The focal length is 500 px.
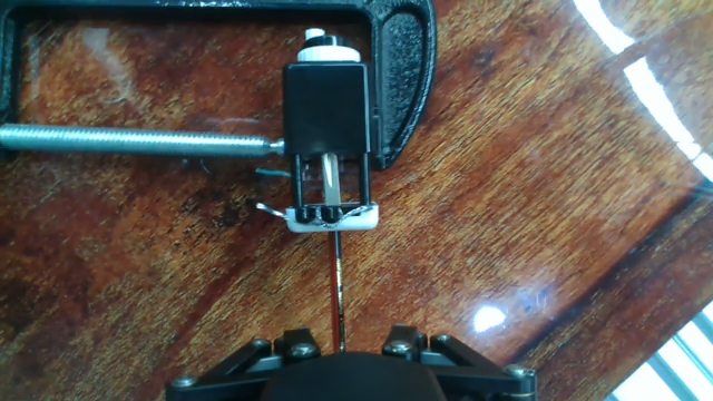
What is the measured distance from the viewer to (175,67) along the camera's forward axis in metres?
0.319

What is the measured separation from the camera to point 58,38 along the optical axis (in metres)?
0.316

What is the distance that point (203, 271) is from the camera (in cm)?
32.1

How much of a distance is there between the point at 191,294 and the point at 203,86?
13.3cm

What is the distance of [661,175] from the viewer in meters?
0.325

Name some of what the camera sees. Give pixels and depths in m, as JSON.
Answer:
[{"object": "black C-clamp", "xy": [403, 67], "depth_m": 0.306}, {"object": "pencil sharpener", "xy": [326, 111], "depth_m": 0.242}]

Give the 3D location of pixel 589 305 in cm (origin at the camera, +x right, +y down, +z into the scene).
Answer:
(14.7, 7.1, 32.4)

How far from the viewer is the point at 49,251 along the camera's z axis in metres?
0.319

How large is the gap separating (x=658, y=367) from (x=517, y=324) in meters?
0.096

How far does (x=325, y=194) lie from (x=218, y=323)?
0.436 ft

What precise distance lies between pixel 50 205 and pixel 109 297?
69 mm

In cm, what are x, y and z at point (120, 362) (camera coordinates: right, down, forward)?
(-15.2, 10.6, 32.1)

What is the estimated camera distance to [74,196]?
0.319 metres

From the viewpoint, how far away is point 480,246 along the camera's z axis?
0.324 m

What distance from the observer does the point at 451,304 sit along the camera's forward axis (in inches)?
12.77
